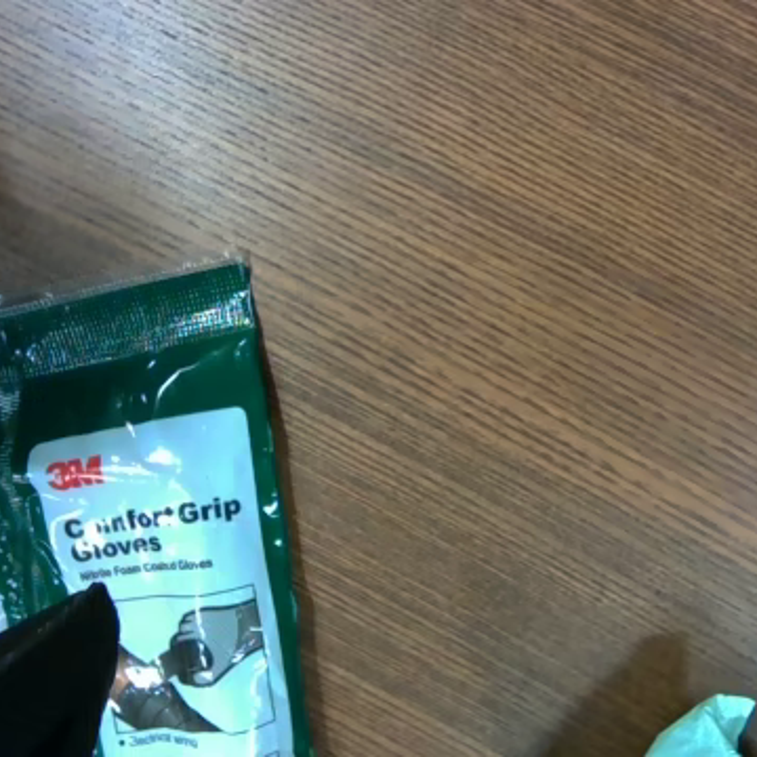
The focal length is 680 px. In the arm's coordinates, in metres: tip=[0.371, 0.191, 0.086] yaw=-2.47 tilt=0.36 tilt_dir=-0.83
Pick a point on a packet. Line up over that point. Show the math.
Packet: at (38, 442)
Where the gripper would land: (455, 479)
Error right in the picture ≈ -0.114 m
Error up in the picture ≈ 0.010 m
Picture right, in the arm's axes = (cos(yaw), sin(yaw)) = (cos(-2.47), sin(-2.47)) = (-0.783, -0.622)
Picture up, in the arm's axes = (-sin(yaw), cos(yaw)) = (0.622, -0.783)
Move = error right × picture right + error up × picture up = -0.114 × (-0.783, -0.622) + 0.010 × (0.622, -0.783) = (0.095, 0.063) m
New position = tip + move = (0.371, 0.191) + (0.095, 0.063) = (0.466, 0.254) m
Length of the move = √(0.095² + 0.063²) = 0.114 m
Lined up already (within 0.02 m)? 0.114 ≥ 0.02, so no
